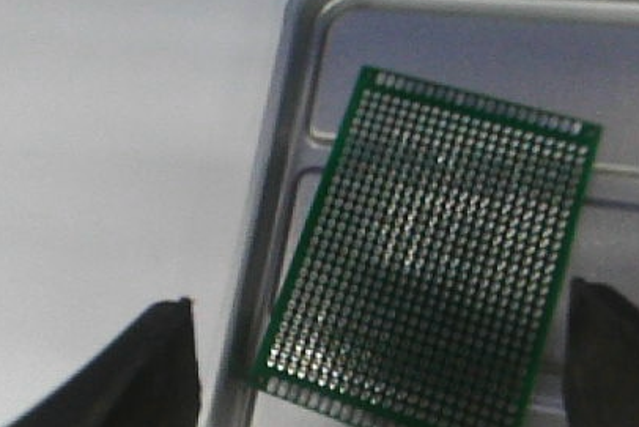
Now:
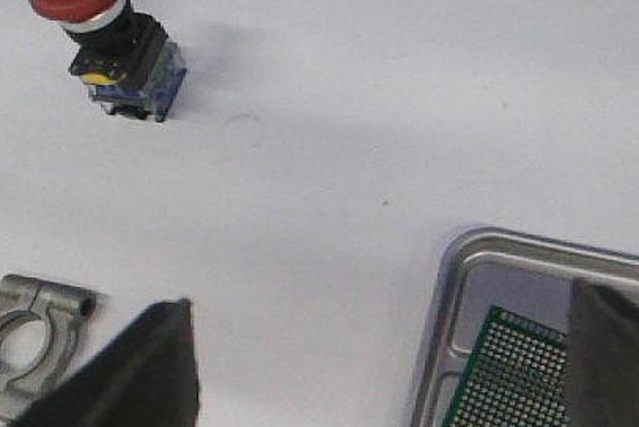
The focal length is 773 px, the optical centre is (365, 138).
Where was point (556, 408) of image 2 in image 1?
[457, 197]
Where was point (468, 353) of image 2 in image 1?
[332, 138]
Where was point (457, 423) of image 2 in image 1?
[320, 235]
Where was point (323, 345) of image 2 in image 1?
[132, 154]
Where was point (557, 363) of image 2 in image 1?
[458, 133]
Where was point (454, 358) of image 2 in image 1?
[314, 148]
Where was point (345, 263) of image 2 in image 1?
[156, 36]
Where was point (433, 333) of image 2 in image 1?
[280, 116]
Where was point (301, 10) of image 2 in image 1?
out of view
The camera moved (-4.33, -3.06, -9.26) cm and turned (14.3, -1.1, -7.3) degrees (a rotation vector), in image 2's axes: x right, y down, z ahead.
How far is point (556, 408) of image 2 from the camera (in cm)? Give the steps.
Same point in image 1: (457, 197)
Lens distortion: small
With the camera's turn undone = (457, 197) rotated by (-14.3, 1.1, 7.3) degrees = (456, 412)
Shift in x = 456 - 556 = -100 px
Pixels from centre = 456 - 365 = 91 px
Depth = (focal length * move right - pixels from centre * move ahead) / shift = (773 * (-4.33) - 91 * (-9.26)) / (-100) = (-3347.09 - (-842.66)) / (-100) = -2504.43 / (-100) = 25.0 cm
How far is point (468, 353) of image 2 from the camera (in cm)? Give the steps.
Same point in image 1: (332, 138)
Lens distortion: small
With the camera's turn undone = (332, 138) rotated by (-14.3, 1.1, 7.3) degrees = (334, 331)
Shift in x = 334 - 468 = -134 px
Pixels from centre = 334 - 365 = -31 px
Depth = (focal length * move right - pixels from centre * move ahead) / shift = (773 * (-4.33) - (-31) * (-9.26)) / (-134) = (-3347.09 - 287.06) / (-134) = -3634.15 / (-134) = 27.1 cm
